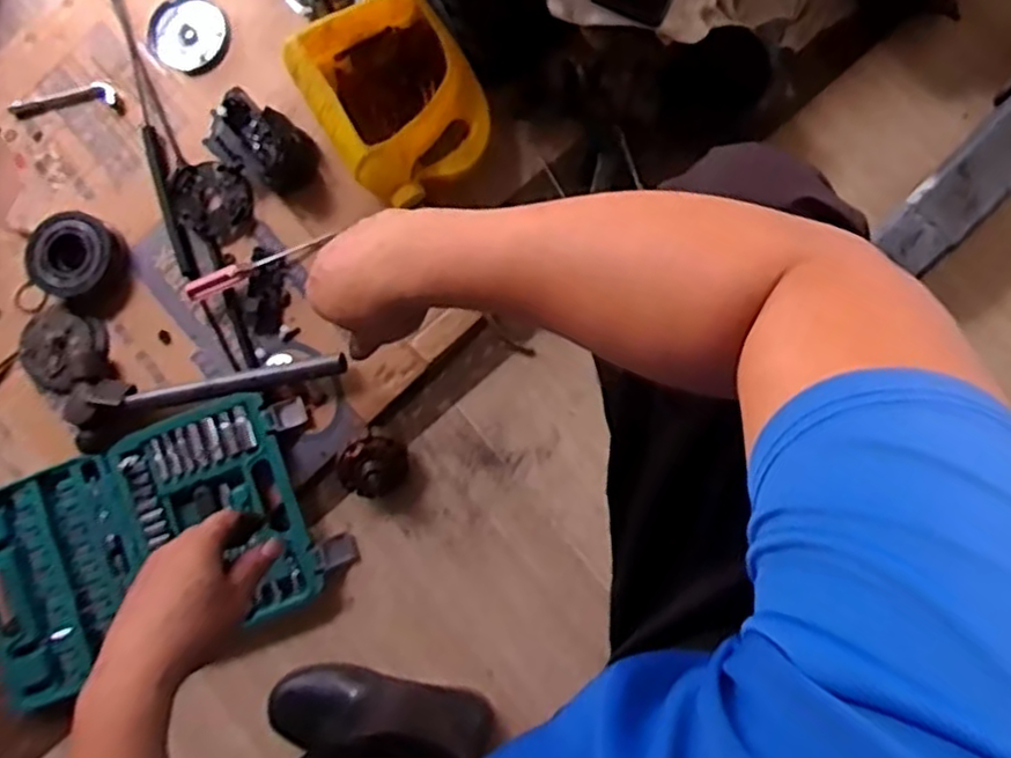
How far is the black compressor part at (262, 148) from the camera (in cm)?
92.5
